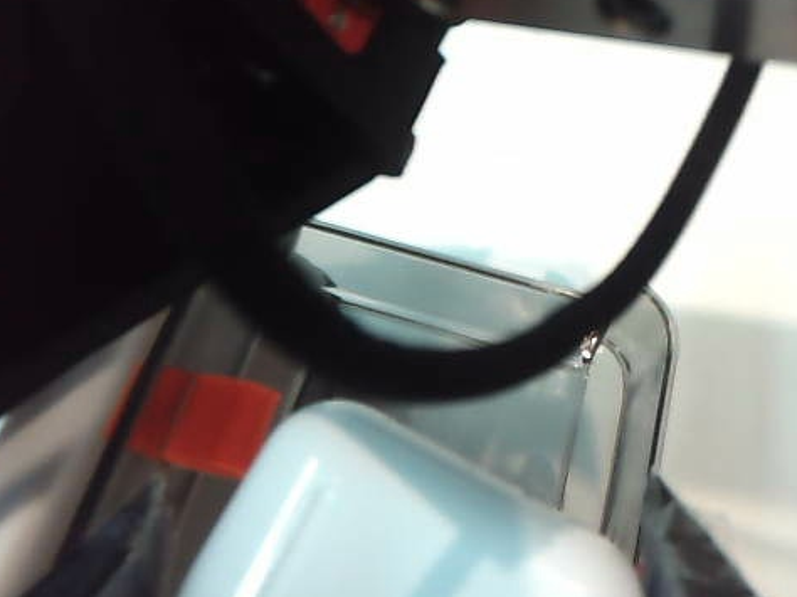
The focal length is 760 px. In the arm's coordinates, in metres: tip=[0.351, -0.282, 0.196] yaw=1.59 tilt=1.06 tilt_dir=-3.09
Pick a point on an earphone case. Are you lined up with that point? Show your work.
Earphone case: at (407, 532)
Going straight down, the gripper lands at: (416, 526)
Offset right in the picture ≈ -0.001 m
Offset up in the picture ≈ 0.000 m
Picture right, in the arm's axes = (cos(yaw), sin(yaw)) = (cos(1.59), sin(1.59)) = (-0.019, 1.000)
Picture up, in the arm's axes = (-sin(yaw), cos(yaw)) = (-1.000, -0.019)
Move = offset right × picture right + offset up × picture up = -0.001 × (-0.019, 1.000) + 0.000 × (-1.000, -0.019) = (0.000, -0.001) m
New position = tip + move = (0.351, -0.282) + (0.000, -0.001) = (0.351, -0.283) m
Length of the move = √(0.000² + (-0.001)²) = 0.001 m
Lined up (within 0.02 m)? 0.001 < 0.02, so yes
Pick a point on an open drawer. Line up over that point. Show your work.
Open drawer: at (607, 374)
Going straight down, the gripper lands at: (416, 526)
Offset right in the picture ≈ 0.045 m
Offset up in the picture ≈ 0.074 m
Picture right, in the arm's axes = (cos(yaw), sin(yaw)) = (cos(1.59), sin(1.59)) = (-0.019, 1.000)
Picture up, in the arm's axes = (-sin(yaw), cos(yaw)) = (-1.000, -0.019)
Move = offset right × picture right + offset up × picture up = 0.045 × (-0.019, 1.000) + 0.074 × (-1.000, -0.019) = (-0.075, 0.044) m
New position = tip + move = (0.351, -0.282) + (-0.075, 0.044) = (0.276, -0.238) m
Length of the move = √((-0.075)² + 0.044²) = 0.087 m
Lined up before moving (within 0.02 m)? 0.087 ≥ 0.02, so no
